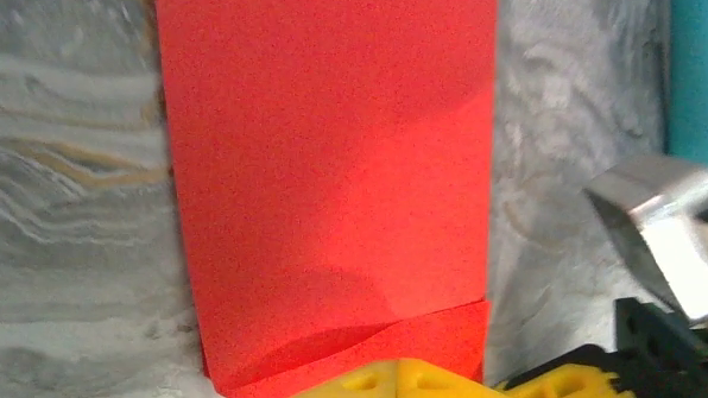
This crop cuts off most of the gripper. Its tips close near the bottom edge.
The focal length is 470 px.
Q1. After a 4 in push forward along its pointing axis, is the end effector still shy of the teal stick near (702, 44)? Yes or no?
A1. yes

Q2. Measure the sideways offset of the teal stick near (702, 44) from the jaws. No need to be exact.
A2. right 17 cm

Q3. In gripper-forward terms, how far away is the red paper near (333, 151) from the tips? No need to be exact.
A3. 5 cm

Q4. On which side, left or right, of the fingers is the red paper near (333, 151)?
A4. left

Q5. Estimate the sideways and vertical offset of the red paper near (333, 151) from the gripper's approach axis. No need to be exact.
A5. left 2 cm; up 3 cm

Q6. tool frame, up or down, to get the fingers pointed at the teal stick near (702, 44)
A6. up

